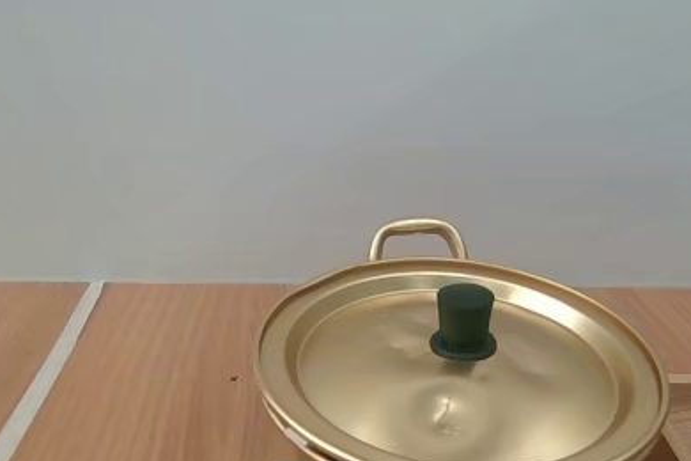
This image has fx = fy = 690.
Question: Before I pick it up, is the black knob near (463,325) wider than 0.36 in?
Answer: yes

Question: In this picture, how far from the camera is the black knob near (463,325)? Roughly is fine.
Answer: 27 cm

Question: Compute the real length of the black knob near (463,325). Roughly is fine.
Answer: 3 cm

